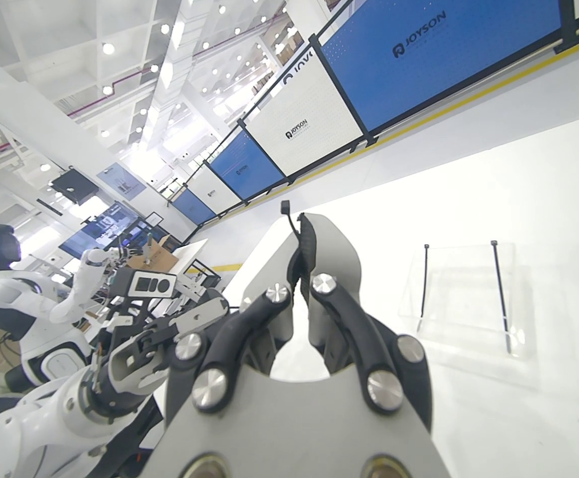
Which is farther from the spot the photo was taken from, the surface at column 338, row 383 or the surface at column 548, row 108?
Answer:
the surface at column 548, row 108
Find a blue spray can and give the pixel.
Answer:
not in frame
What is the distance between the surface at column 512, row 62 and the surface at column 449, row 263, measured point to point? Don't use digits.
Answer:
two thousand two hundred ten millimetres
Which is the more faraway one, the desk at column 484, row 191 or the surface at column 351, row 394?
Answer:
the desk at column 484, row 191
